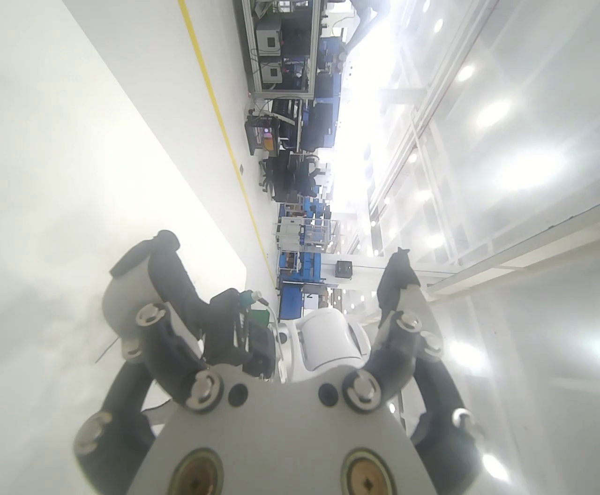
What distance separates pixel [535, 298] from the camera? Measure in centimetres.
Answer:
346.8
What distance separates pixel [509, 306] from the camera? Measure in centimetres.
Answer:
380.1
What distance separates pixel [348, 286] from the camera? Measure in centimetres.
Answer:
614.2
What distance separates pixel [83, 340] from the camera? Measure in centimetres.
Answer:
25.9
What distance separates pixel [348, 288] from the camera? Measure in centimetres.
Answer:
618.5
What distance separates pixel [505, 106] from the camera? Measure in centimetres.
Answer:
371.2
